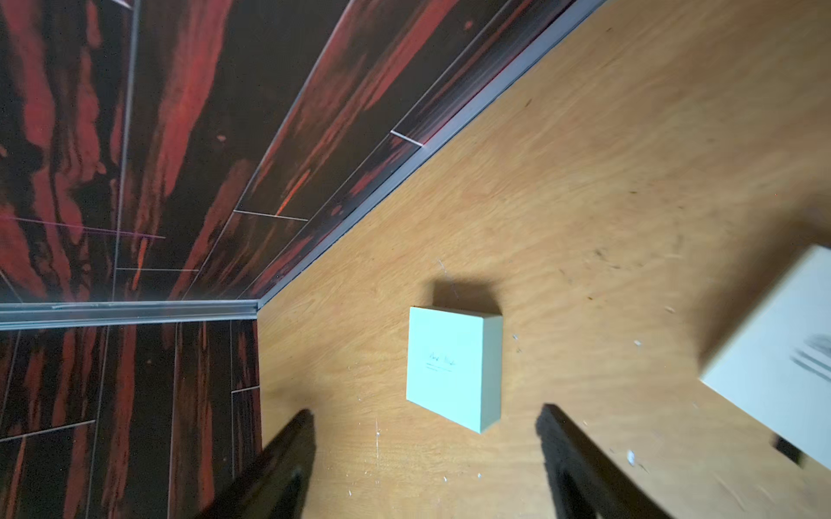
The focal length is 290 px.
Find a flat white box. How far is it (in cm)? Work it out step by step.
Pixel: (454, 368)
Edge pixels: (407, 368), (501, 372)
Size in the image = sqrt((501 - 407)^2 + (372 - 368)^2) = 94 px
True size ≈ 9.5 cm
Distance = focal length * true size / size in the image = 290 * 9.5 / 94 = 29.3 cm
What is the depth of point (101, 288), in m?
0.541
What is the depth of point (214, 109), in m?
0.268
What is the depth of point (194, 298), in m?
0.699
